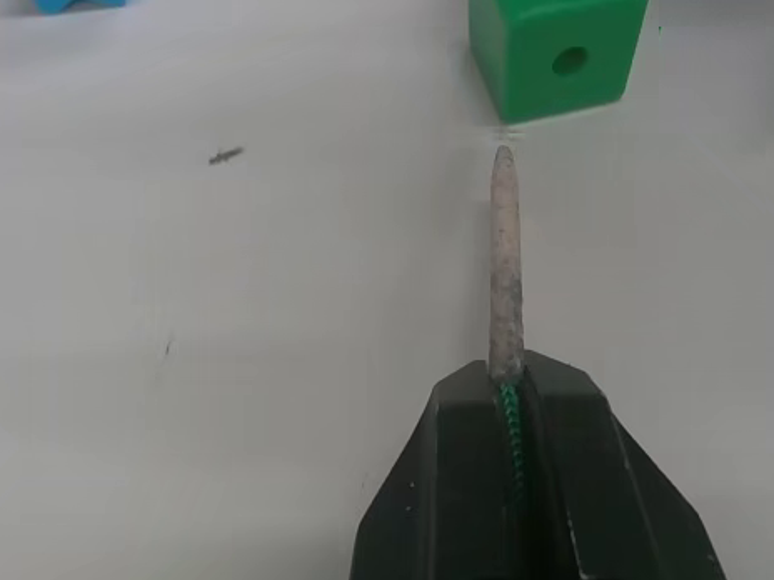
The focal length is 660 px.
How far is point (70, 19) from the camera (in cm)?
16.7
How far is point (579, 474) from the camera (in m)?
0.067
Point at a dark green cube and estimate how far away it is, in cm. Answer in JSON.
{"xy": [554, 42], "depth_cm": 12.8}
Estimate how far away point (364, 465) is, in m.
0.110
